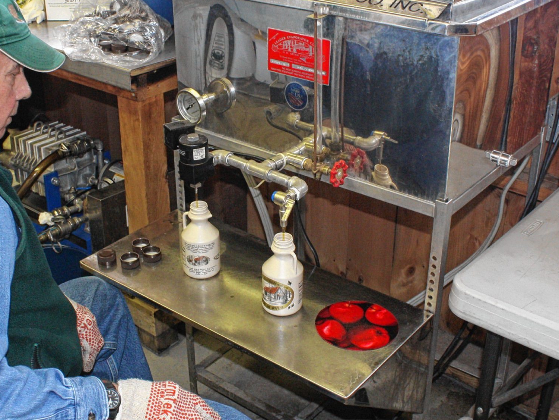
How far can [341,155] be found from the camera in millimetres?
1472

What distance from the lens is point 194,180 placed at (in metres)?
1.53

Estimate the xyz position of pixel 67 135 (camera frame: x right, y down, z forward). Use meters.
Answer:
(-0.76, -0.27, 2.54)

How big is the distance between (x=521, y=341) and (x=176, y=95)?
1195mm

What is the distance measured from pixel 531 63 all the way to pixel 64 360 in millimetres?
1109

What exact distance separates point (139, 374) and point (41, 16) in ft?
4.22

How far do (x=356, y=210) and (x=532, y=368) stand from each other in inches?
26.0

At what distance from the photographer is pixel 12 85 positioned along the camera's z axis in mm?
1234

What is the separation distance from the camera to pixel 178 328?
2.37 meters

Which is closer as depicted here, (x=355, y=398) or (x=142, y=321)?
(x=355, y=398)

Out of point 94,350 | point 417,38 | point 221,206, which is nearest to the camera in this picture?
point 417,38

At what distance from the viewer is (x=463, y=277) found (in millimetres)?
1322

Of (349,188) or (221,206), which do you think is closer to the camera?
(349,188)

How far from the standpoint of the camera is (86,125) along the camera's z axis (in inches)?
118

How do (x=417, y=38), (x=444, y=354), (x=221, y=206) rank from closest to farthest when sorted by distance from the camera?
(x=417, y=38) < (x=444, y=354) < (x=221, y=206)

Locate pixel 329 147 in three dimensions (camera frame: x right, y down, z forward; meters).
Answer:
(0.10, -0.13, 1.48)

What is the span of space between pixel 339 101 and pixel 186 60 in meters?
0.44

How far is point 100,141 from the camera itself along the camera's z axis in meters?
2.50

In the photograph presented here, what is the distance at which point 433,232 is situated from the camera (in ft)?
4.59

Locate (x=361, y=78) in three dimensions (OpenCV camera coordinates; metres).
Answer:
(0.15, -0.25, 1.37)

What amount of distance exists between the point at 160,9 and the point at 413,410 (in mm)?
1305

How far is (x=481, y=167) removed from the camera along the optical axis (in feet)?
4.91
